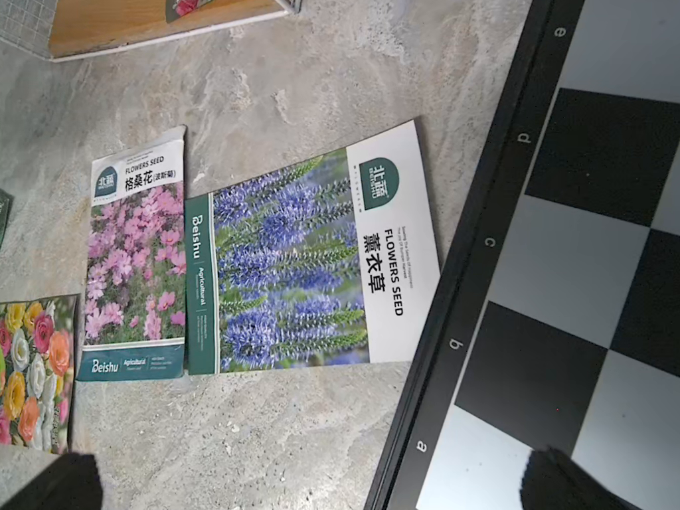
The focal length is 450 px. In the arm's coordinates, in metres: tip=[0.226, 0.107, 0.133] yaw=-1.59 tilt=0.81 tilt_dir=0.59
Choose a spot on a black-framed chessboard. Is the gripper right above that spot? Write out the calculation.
Black-framed chessboard: pixel (678, 318)
Spot straight below the gripper: (430, 396)
Error right in the picture ≈ 0.079 m
Error up in the picture ≈ 0.030 m
Picture right, in the arm's axes = (cos(yaw), sin(yaw)) = (cos(-1.59), sin(-1.59)) = (-0.019, -1.000)
Picture up, in the arm's axes = (-sin(yaw), cos(yaw)) = (1.000, -0.019)
Move = error right × picture right + error up × picture up = 0.079 × (-0.019, -1.000) + 0.030 × (1.000, -0.019) = (0.028, -0.080) m
Goal = tip + move = (0.226, 0.107) + (0.028, -0.080) = (0.254, 0.027) m
Distance to move = √(0.028² + (-0.080)²) = 0.085 m
Lined up (within 0.02 m)? 0.085 ≥ 0.02, so no
